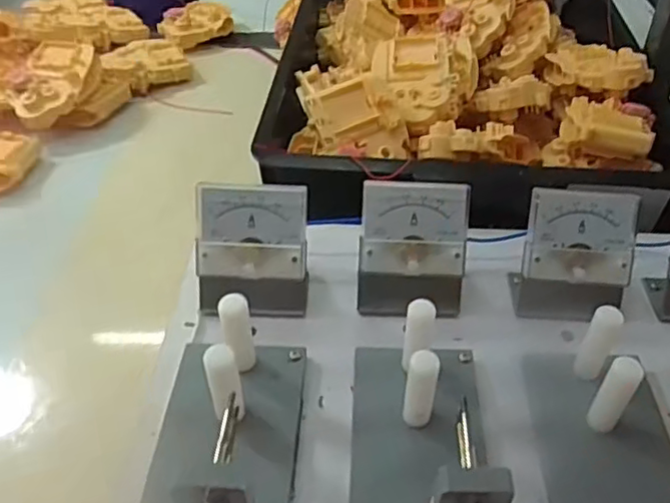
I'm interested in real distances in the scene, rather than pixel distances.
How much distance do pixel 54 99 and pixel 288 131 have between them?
0.259 m

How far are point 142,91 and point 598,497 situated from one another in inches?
23.86

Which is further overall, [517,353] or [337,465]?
[517,353]

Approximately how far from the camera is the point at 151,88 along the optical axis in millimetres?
710

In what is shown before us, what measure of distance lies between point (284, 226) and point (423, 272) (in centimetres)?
8.8

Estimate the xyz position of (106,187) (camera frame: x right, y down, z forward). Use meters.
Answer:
(-0.213, -0.060, 0.595)

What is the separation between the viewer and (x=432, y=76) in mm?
517

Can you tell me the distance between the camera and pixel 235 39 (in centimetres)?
81.3

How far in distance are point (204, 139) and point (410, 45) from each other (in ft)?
0.771

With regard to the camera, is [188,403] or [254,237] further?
[254,237]

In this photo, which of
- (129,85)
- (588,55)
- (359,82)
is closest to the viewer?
(359,82)

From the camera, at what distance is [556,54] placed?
57.0 cm

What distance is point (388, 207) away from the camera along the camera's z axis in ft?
1.212

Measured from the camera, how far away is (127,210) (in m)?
0.570

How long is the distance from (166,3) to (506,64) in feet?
1.497

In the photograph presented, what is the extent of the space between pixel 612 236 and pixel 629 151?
0.134m

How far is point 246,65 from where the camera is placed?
764mm

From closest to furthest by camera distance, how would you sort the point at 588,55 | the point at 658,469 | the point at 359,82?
the point at 658,469, the point at 359,82, the point at 588,55

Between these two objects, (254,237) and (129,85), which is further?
(129,85)

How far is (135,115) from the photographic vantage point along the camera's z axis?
67.7cm

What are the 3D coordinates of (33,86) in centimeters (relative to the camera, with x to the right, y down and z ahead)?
(-29.3, -16.2, 62.0)

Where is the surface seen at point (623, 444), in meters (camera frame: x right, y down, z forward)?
(0.151, 0.100, 0.314)

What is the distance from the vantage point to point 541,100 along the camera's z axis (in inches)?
20.45
